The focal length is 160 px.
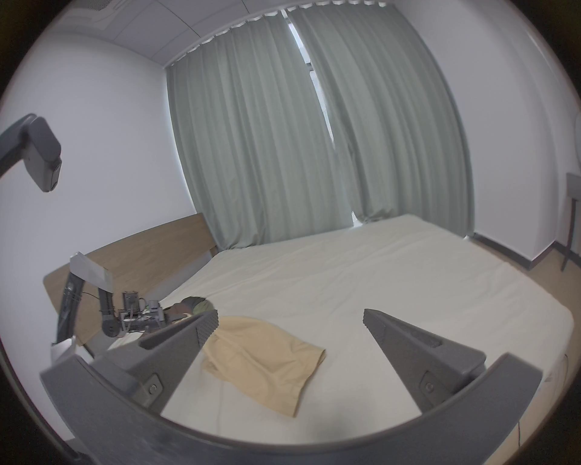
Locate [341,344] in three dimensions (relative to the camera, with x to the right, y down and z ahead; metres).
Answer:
(0.143, 0.315, 0.375)

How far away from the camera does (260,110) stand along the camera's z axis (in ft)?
3.871

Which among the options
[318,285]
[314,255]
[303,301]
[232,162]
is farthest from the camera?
[232,162]

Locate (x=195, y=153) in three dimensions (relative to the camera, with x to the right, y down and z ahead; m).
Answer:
(-0.977, -0.817, 1.370)

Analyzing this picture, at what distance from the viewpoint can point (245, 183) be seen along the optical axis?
138.6 cm

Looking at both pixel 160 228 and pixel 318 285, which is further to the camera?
pixel 160 228

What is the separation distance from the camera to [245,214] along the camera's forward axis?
4.943ft

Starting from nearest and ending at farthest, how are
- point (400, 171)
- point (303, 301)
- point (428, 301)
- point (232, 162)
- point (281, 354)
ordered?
point (281, 354)
point (428, 301)
point (303, 301)
point (400, 171)
point (232, 162)

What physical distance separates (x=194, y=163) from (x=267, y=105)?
91.7 centimetres

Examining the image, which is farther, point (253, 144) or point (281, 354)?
point (253, 144)

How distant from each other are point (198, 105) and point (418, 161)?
7.185ft

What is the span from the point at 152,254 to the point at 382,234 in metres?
1.662

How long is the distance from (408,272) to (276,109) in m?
1.514

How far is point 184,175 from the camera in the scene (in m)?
1.421

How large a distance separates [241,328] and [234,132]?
149.5 centimetres

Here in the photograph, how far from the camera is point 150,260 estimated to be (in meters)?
0.891

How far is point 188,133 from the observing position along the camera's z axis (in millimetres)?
1296

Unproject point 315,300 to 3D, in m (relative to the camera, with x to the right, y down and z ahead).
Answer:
(0.101, 0.269, 0.592)

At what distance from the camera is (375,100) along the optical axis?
96.7 cm

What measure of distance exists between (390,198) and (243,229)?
1.425 metres

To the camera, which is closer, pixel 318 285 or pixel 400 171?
pixel 318 285

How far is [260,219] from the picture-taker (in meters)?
1.525

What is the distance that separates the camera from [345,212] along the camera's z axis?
52.79 inches
